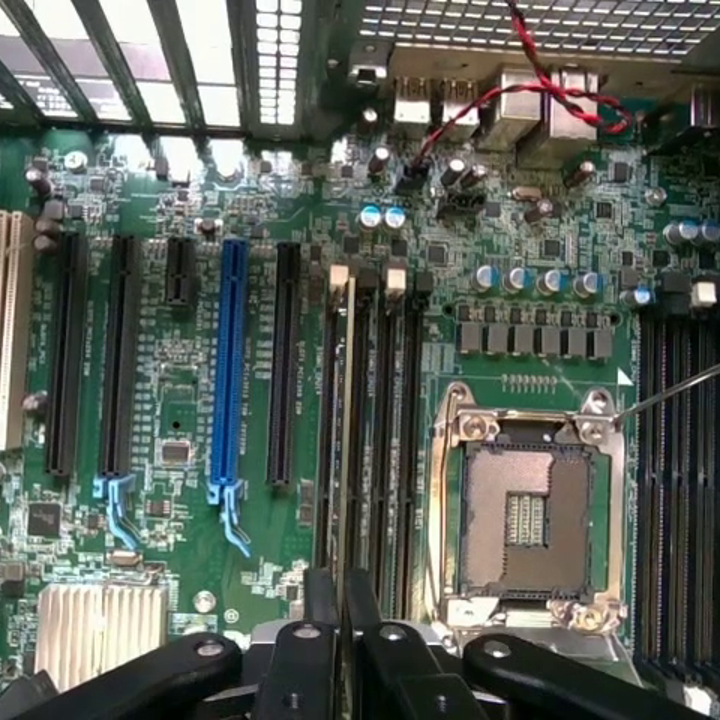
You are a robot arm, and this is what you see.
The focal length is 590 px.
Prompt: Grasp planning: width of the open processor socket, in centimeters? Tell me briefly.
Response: About 7.7 centimeters across.

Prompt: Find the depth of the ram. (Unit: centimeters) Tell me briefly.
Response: Around 22.3 centimeters.

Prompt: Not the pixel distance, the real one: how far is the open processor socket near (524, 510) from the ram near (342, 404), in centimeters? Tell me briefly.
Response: I get 8.2 centimeters.

